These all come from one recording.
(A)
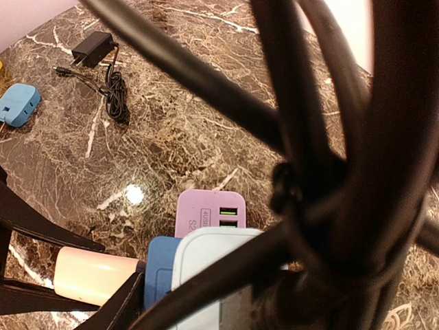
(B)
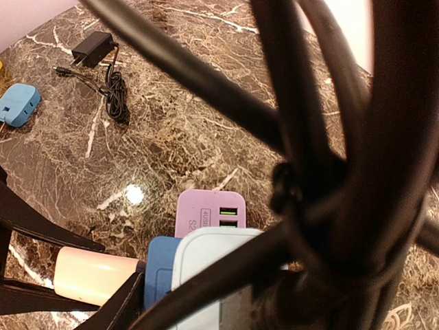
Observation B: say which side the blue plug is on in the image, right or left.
left
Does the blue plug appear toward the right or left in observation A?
left
